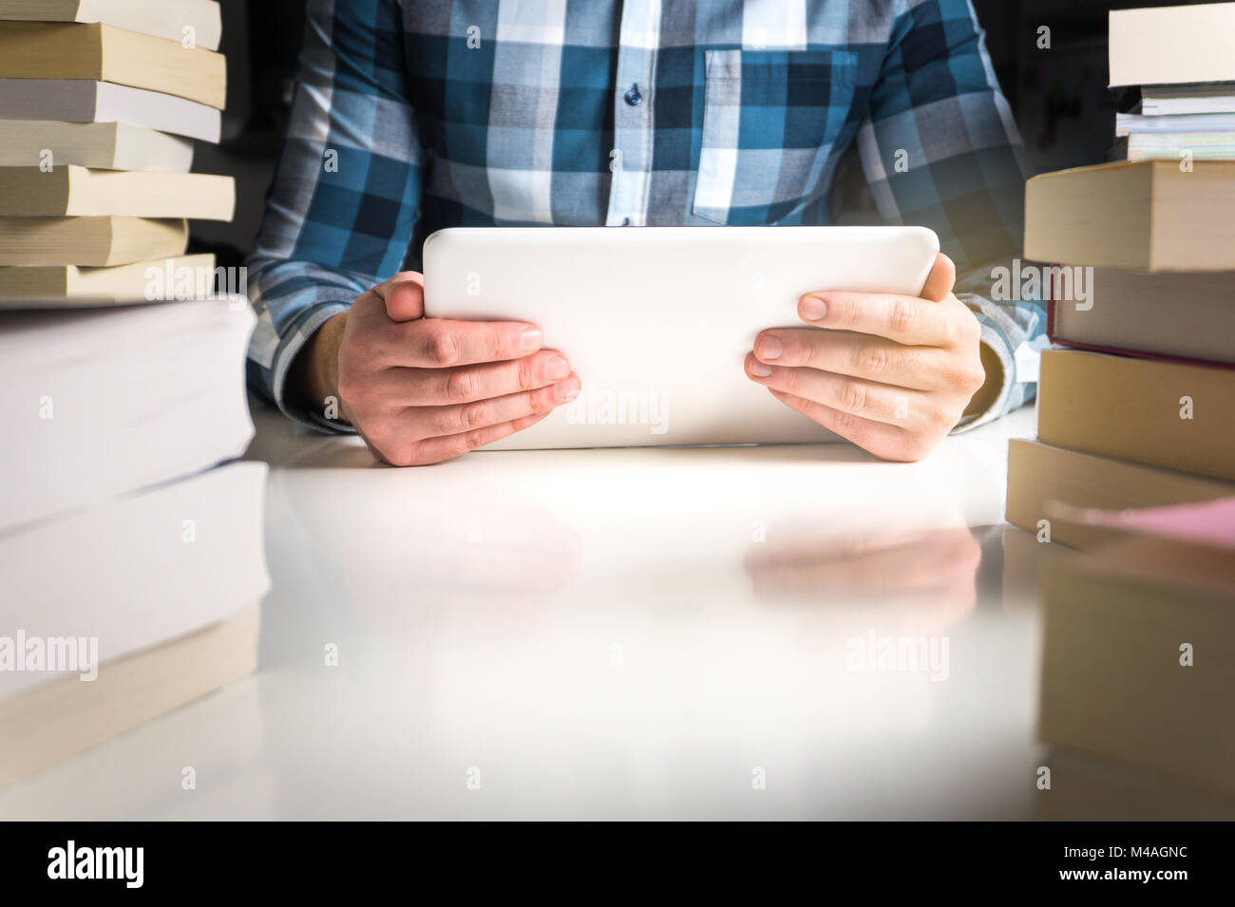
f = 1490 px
Physically, the white tablet at pixel (665, 316) is about 8.3 inches in length.
The distance from the camera to the shirt pocket at pixel (769, 130) is 38.3 inches.
Comparing the shirt cuff at pixel (284, 367) and the white tablet at pixel (665, 316), the more distant object is the shirt cuff.
To fit around the shirt cuff at pixel (284, 367), the fingers should spread 2.4 inches.
As the crow flies, the shirt cuff at pixel (284, 367) to the shirt pocket at pixel (769, 130) is 14.5 inches.
